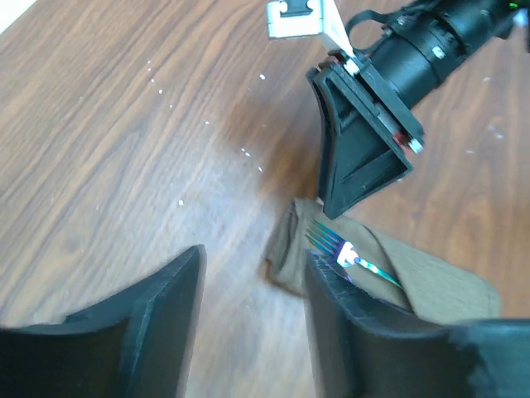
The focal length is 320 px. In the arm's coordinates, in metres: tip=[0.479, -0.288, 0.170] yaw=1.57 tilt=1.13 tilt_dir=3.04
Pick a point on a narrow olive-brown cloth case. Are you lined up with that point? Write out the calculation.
Narrow olive-brown cloth case: at (440, 292)
Spot straight below the gripper: (222, 273)
Error right in the image: about 0.218 m
Error up in the image: about -0.017 m
Image right, in the arm's axes = (cos(yaw), sin(yaw)) = (cos(1.57), sin(1.57)) = (0.001, 1.000)
Image up, in the arm's axes = (-sin(yaw), cos(yaw)) = (-1.000, 0.001)
Move = error right * image right + error up * image up = 0.218 * (0.001, 1.000) + (-0.017) * (-1.000, 0.001) = (0.017, 0.218) m
Goal = tip + move = (0.479, -0.288) + (0.017, 0.218) = (0.496, -0.070) m
Distance to move = sqrt(0.017^2 + 0.218^2) = 0.219 m
Lined up (within 0.02 m)? 0.219 >= 0.02, so no
